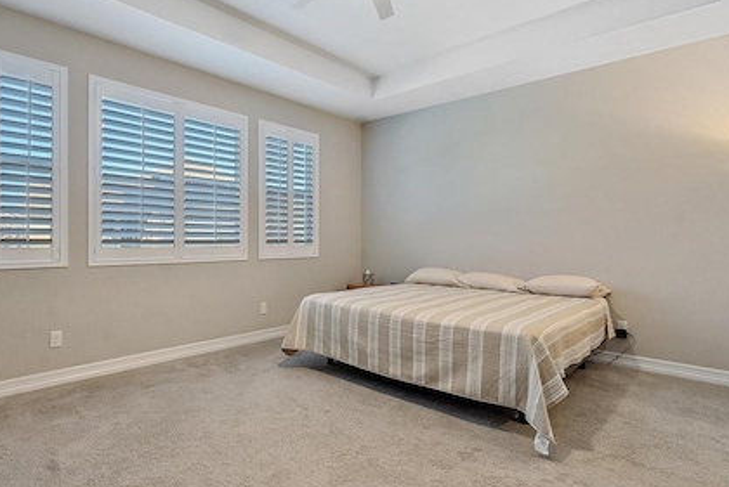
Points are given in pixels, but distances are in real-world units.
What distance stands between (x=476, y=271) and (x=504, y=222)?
1.94ft

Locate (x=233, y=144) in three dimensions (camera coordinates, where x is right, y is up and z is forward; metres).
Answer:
(-1.34, 0.98, 4.22)

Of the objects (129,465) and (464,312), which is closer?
(129,465)

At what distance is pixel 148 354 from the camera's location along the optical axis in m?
3.46

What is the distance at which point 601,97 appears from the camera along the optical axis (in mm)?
4104

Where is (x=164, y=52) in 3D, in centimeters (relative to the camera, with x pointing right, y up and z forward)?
(-173, 161, 355)

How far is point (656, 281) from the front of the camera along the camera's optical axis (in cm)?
380

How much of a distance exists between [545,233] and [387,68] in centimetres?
234

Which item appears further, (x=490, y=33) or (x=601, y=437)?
(x=490, y=33)

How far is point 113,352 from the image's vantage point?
10.7 ft

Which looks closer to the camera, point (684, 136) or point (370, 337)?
point (370, 337)

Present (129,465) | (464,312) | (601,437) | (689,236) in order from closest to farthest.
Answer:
(129,465)
(601,437)
(464,312)
(689,236)

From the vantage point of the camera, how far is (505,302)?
11.5 ft

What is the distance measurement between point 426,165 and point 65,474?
4451 mm

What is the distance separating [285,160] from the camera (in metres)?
4.79

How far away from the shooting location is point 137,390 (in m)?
2.84

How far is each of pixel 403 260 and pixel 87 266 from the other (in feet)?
11.4

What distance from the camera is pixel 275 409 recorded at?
262cm

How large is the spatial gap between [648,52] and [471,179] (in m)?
1.76

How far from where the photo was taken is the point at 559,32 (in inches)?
148

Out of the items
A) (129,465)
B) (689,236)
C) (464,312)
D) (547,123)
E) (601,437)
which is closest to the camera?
(129,465)

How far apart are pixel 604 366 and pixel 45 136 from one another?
15.8 feet

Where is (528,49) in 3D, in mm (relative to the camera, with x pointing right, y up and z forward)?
(1354, 1635, 3888)
